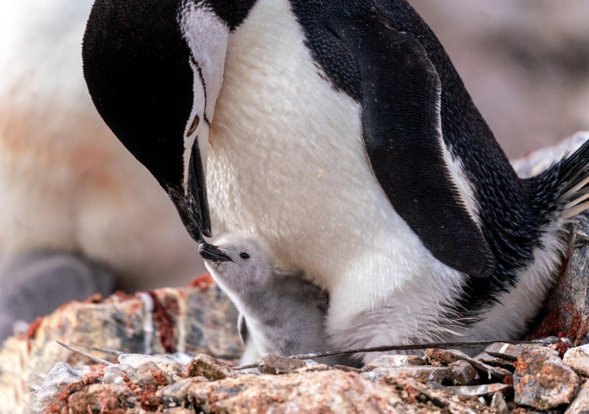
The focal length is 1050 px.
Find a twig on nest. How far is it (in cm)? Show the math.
Position in the image: (411, 346)
Edges: (291, 356), (536, 343)
Size in pixels = √((536 − 291)² + (356 − 343)²) = 245 px
Physical size ≈ 16.1 cm
Depth = focal length × physical size / size in pixels = 1050 × 16.1 / 245 = 69.0 cm
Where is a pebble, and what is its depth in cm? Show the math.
Position in the image: (410, 373)
Edges: (362, 373), (447, 374)
Size in pixels = √((447 − 362)² + (374 − 373)²) = 85 px
Physical size ≈ 5.1 cm
Depth = focal length × physical size / size in pixels = 1050 × 5.1 / 85 = 63.0 cm
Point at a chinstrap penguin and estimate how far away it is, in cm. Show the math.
Position in the image: (267, 299)
Edges: (216, 241), (328, 363)
Size in pixels = √((328 − 216)² + (363 − 241)²) = 166 px
Physical size ≈ 12.5 cm
Depth = focal length × physical size / size in pixels = 1050 × 12.5 / 166 = 79.1 cm
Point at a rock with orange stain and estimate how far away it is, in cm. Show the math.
Position in the image: (543, 380)
Edges: (515, 365), (575, 396)
Size in pixels = √((575 − 515)² + (396 − 365)²) = 68 px
Physical size ≈ 3.9 cm
Depth = focal length × physical size / size in pixels = 1050 × 3.9 / 68 = 60.2 cm
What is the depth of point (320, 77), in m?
0.721
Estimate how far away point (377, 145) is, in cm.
71.4
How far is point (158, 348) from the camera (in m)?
1.035
